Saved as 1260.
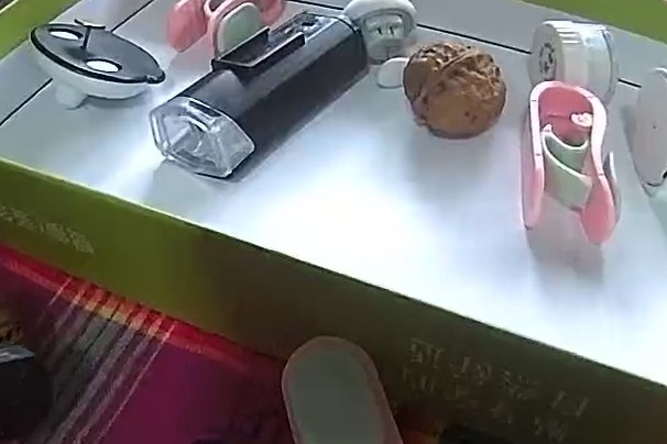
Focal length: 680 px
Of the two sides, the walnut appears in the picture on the right.
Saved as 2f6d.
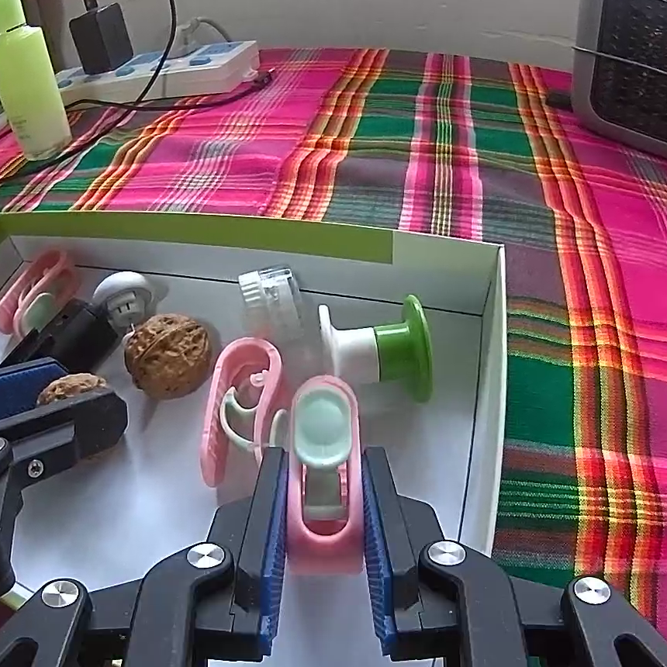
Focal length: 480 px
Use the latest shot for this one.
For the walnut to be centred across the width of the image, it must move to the right.
